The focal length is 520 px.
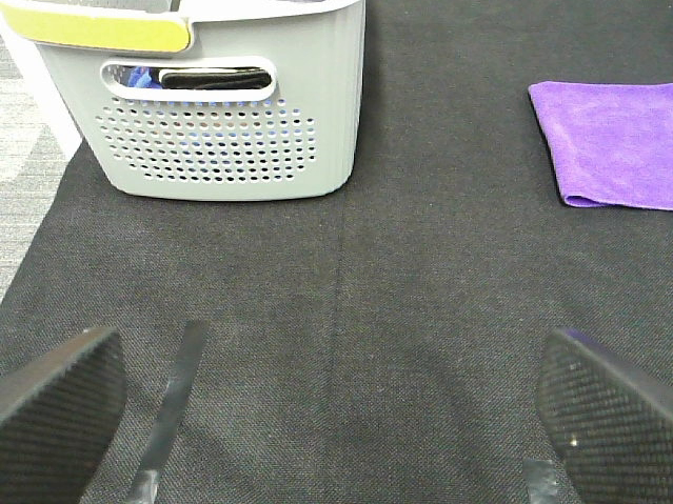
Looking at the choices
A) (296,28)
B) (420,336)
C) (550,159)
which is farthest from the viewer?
(550,159)

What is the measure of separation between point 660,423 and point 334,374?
29.9 cm

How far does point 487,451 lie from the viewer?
1.091 ft

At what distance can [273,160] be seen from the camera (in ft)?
1.38

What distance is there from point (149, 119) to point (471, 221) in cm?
27.2

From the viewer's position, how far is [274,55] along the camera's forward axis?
33.8 cm

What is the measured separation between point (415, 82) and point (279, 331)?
32.5 cm

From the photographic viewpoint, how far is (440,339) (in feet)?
1.25

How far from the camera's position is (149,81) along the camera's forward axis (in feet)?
1.38

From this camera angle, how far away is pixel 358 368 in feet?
1.21

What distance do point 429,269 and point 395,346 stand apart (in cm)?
7.3

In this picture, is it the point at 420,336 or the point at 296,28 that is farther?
the point at 420,336

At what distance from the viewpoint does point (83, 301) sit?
416 mm

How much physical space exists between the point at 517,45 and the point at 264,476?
0.52 metres

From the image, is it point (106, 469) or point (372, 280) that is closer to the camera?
point (106, 469)

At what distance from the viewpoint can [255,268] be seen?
426 millimetres

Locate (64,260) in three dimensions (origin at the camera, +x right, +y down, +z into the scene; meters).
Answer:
(-0.228, 0.007, 0.441)

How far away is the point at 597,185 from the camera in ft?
1.48

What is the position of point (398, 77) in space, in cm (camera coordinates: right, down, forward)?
(6.9, -19.4, 56.9)

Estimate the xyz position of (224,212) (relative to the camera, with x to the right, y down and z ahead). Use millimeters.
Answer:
(-100, -36, 464)

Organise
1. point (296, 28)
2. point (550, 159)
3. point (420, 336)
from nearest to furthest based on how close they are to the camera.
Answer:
point (296, 28), point (420, 336), point (550, 159)

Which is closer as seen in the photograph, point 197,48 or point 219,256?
point 197,48

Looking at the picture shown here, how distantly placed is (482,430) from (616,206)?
0.24 meters
